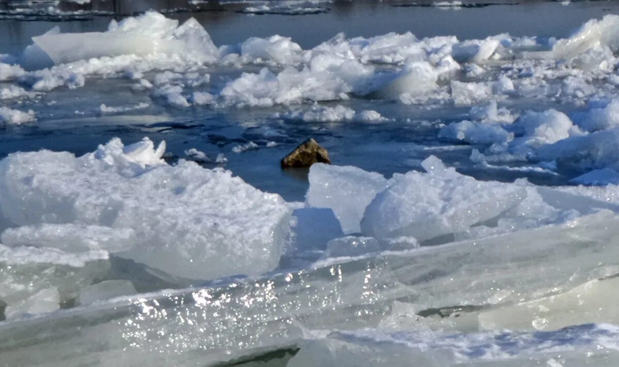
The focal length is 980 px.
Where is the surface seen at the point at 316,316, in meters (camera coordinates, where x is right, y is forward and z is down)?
(0.02, 2.31, 0.31)

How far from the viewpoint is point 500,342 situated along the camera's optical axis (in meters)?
2.05

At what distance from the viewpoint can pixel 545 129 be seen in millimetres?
5744

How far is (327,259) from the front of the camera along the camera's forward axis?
2.53 metres

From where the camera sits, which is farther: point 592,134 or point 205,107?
point 205,107

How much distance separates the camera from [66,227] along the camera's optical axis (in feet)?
9.12

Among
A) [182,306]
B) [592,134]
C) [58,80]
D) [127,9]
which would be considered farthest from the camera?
[127,9]

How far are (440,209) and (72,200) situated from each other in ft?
3.64

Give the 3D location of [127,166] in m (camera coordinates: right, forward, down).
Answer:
(-0.73, 4.08, -0.07)

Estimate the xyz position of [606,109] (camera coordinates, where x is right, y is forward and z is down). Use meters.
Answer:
(1.84, 5.92, -0.46)

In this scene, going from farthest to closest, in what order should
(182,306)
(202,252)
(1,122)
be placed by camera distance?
(1,122) > (202,252) > (182,306)

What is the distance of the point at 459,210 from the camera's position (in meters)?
2.88

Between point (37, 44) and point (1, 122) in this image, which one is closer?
point (1, 122)

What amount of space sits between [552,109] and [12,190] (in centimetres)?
401

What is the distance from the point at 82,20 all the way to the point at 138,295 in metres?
12.0

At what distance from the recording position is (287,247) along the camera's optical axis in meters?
2.92

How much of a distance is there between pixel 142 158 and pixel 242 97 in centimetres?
277

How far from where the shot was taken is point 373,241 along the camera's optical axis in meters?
2.79

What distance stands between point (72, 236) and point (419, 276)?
0.97 m

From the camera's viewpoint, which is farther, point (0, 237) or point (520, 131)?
point (520, 131)

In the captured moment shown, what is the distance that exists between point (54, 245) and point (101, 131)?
385 cm

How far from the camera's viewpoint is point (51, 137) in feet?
20.7

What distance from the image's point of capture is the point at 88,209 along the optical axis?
9.82 feet
